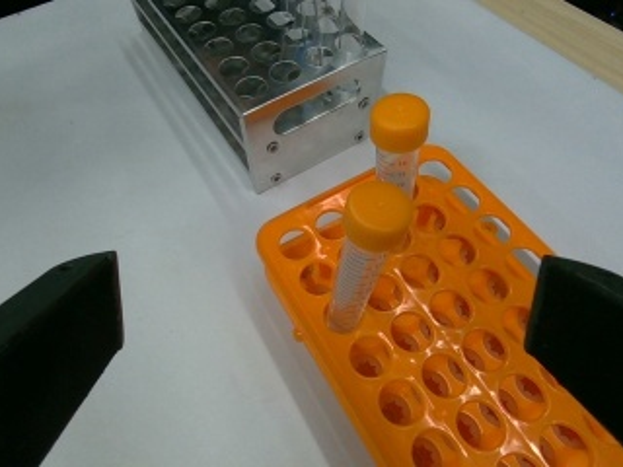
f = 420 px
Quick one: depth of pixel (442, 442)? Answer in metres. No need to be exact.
Somewhere near 0.17 m.
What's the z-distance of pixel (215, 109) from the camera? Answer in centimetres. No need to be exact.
That's 31 cm.
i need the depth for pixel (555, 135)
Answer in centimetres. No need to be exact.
About 32 cm from the camera.
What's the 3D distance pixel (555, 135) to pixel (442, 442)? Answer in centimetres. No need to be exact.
Looks like 25 cm.
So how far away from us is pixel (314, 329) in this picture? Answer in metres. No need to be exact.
Somewhere near 0.20 m.
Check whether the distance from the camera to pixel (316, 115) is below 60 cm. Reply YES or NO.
YES
